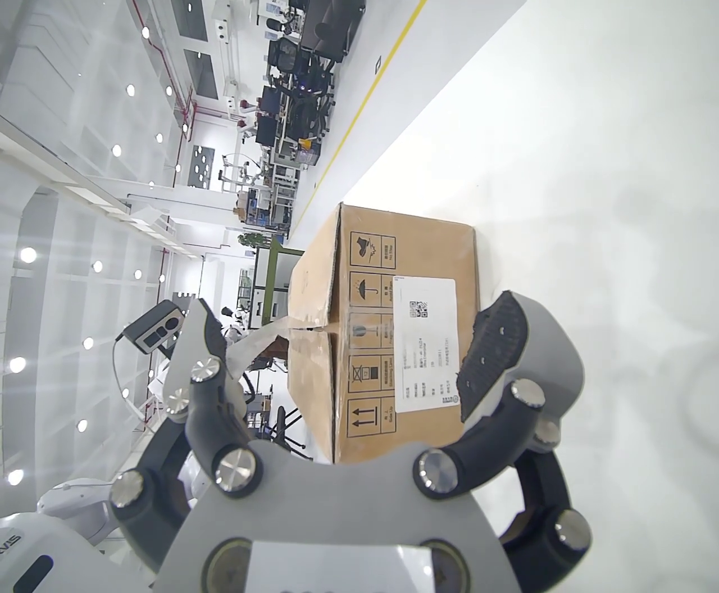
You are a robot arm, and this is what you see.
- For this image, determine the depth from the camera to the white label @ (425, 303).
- about 26.5 cm
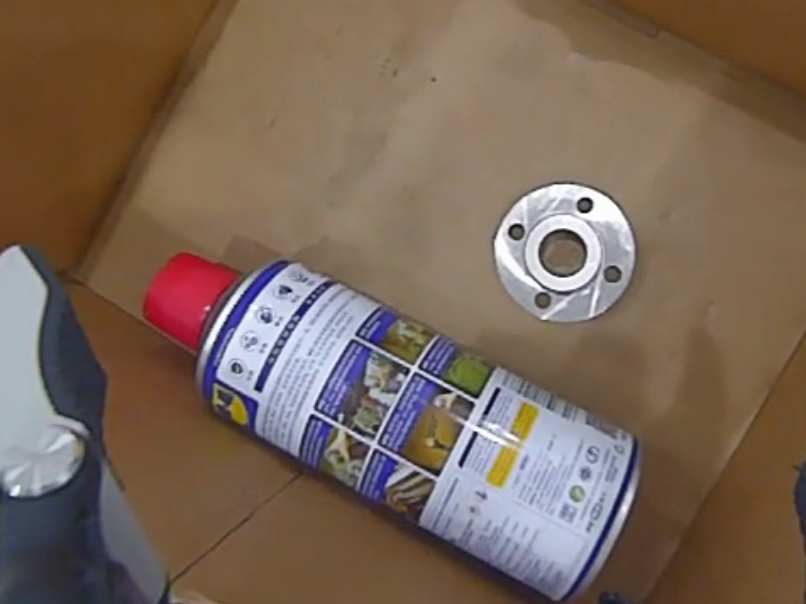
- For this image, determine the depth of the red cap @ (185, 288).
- about 30.5 cm
